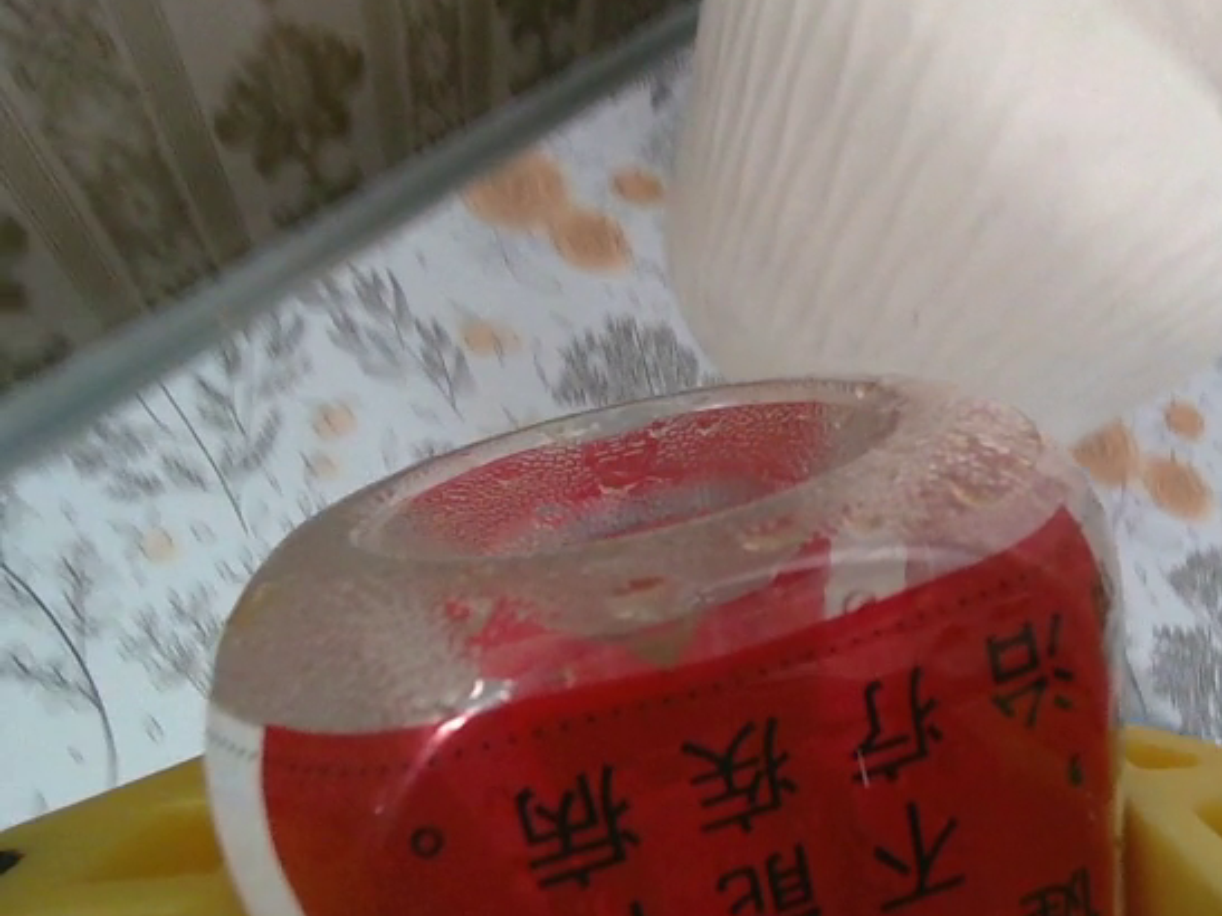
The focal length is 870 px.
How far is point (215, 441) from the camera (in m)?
0.298
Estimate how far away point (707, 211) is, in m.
0.306
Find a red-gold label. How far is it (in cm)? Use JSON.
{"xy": [876, 787], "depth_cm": 5.4}
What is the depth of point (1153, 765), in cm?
7.7
